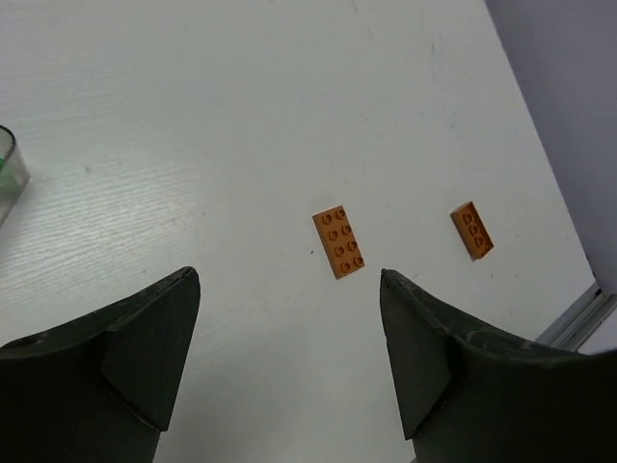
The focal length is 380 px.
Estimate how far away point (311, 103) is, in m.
0.383
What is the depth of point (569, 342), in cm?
52.0
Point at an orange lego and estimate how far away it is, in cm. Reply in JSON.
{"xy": [333, 226], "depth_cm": 35.9}
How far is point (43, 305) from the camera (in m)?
0.249
